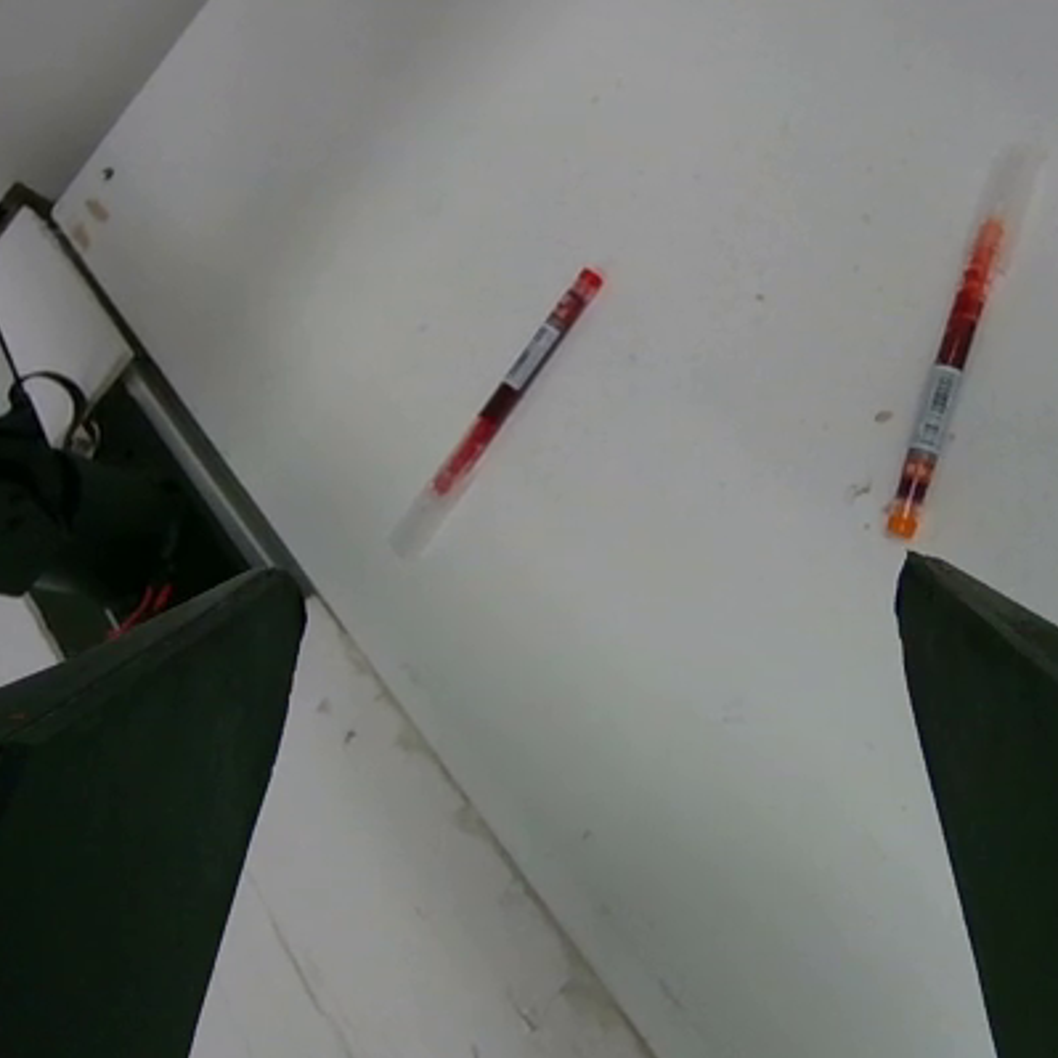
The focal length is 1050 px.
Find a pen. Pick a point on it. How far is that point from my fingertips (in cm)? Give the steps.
Where the fingertips would meet: pixel (596, 586), depth ~ 14.9 cm
Pen: pixel (1008, 192), depth ~ 36.3 cm
Ahead = object depth - fingertip depth = 36.3 - 14.9 = 21.4 cm
Right of the fingertips ~ 13.6 cm
Down from the fingertips ~ -10.9 cm
Straight-line distance = sqrt(ahead**2 + right**2 + down**2) = sqrt(21.4**2 + 13.6**2 + (-10.9)**2) = 27.6 cm
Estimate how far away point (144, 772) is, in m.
0.103
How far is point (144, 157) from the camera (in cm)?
62.7
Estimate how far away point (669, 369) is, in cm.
40.7
